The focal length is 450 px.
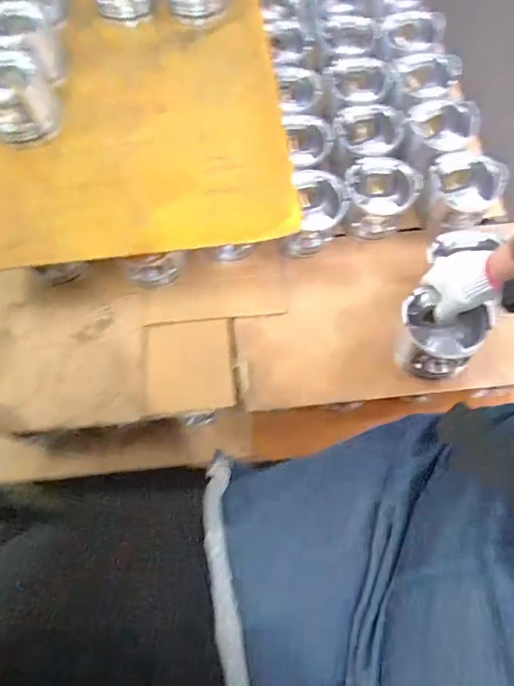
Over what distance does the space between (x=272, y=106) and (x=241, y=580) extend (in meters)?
0.751

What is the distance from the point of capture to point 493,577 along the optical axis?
0.233 m

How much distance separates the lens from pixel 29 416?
2.115ft

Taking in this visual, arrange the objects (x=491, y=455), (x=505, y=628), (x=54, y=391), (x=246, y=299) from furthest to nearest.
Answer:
(x=246, y=299) → (x=54, y=391) → (x=491, y=455) → (x=505, y=628)

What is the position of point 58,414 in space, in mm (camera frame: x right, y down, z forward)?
(-286, 102, 648)

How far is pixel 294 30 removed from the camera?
859 millimetres

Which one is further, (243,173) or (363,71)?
(363,71)

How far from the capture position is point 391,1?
2.930ft

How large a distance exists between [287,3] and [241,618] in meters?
1.019

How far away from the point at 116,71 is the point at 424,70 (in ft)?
1.795

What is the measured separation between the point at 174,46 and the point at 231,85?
0.420 feet

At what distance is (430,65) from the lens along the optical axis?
2.698ft

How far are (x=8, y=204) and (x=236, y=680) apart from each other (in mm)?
672

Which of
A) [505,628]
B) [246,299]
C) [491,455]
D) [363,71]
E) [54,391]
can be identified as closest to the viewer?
[505,628]

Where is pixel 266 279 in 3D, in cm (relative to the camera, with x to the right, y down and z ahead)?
(1.6, -10.6, 74.8)

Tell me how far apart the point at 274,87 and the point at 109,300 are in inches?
19.23

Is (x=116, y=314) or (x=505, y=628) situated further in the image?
(x=116, y=314)

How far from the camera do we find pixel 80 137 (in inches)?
27.99

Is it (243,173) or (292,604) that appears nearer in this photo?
(292,604)

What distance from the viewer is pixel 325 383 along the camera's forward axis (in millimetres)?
695

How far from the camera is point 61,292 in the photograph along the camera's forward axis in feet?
2.362

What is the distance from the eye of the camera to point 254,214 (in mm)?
665

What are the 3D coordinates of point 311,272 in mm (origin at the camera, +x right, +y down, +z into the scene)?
(92, -118, 761)
